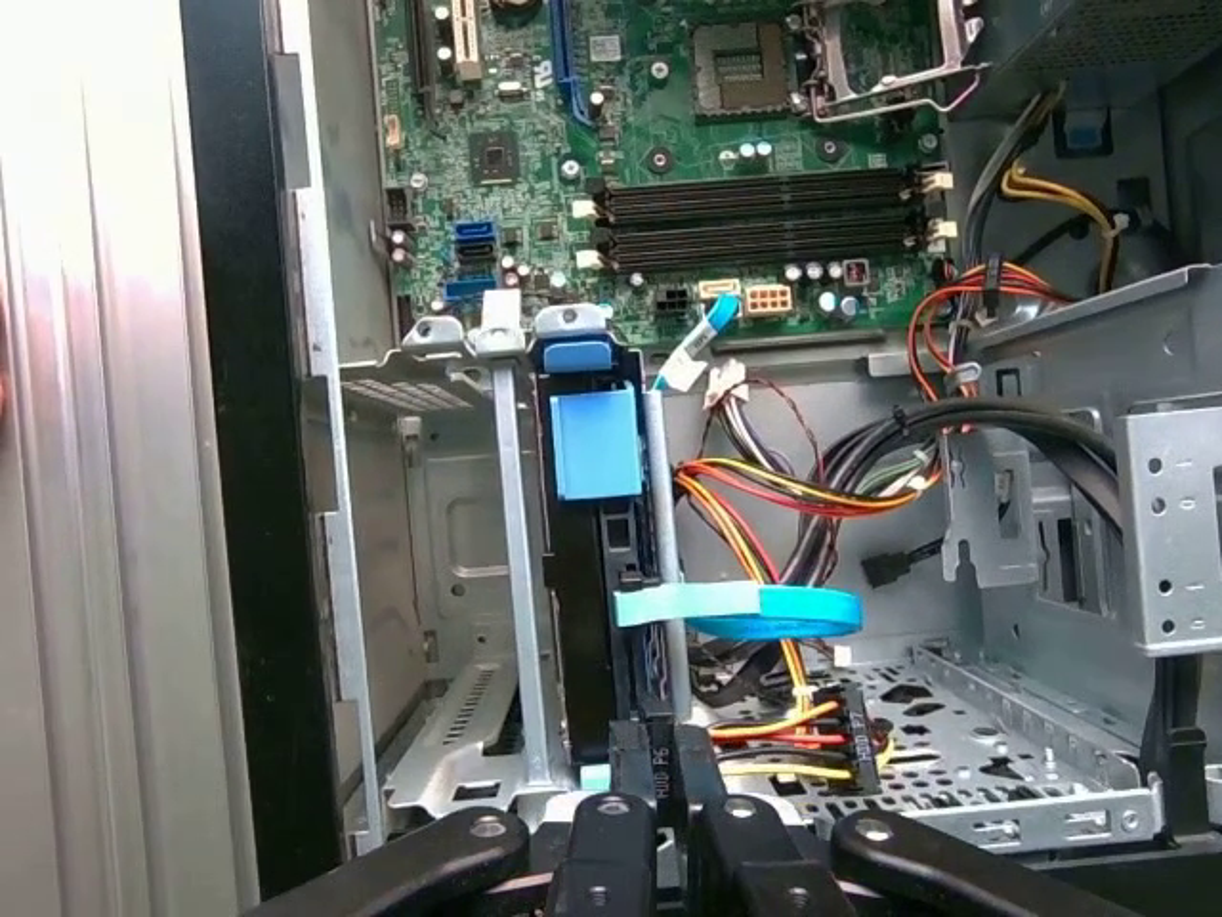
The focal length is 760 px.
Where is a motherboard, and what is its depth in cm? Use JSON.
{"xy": [625, 157], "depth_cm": 33.0}
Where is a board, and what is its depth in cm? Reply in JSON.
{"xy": [621, 39], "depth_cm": 33.1}
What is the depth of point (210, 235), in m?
0.170
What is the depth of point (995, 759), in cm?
23.2
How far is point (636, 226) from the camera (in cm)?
32.6
